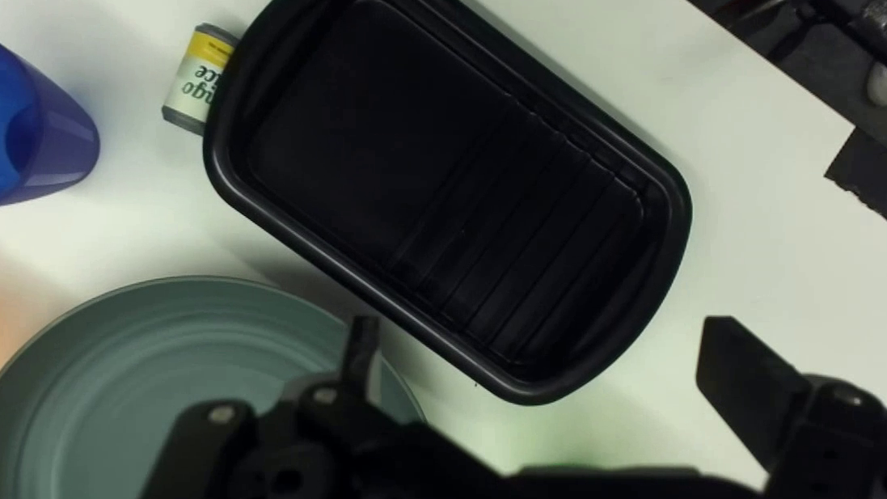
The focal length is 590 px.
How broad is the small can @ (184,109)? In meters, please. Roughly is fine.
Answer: 0.02 meters
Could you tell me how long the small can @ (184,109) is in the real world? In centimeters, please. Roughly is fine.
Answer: 6 centimeters
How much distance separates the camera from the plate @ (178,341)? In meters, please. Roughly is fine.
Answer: 0.33 meters
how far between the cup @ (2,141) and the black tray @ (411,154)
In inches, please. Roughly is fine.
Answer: 9 inches
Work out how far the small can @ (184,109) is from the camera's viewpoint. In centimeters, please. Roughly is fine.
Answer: 31 centimeters
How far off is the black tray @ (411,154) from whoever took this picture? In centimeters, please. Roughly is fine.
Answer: 34 centimeters
